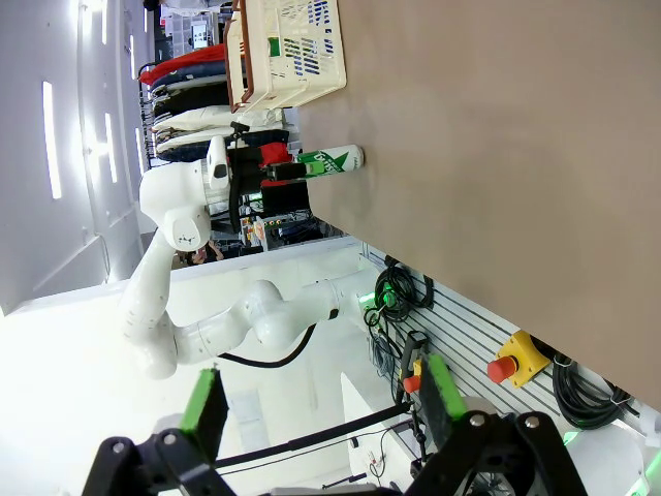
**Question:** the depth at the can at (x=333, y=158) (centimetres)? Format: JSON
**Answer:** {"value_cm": 70.2}

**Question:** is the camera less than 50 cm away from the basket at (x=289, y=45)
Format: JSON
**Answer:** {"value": false}

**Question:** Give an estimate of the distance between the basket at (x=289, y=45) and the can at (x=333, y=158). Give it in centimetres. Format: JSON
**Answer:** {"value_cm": 24.9}

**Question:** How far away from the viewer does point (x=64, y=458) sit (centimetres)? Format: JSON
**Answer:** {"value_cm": 175.6}

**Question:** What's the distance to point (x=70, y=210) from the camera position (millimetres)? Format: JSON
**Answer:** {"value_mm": 3102}

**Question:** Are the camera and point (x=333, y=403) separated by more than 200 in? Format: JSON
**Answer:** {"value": false}

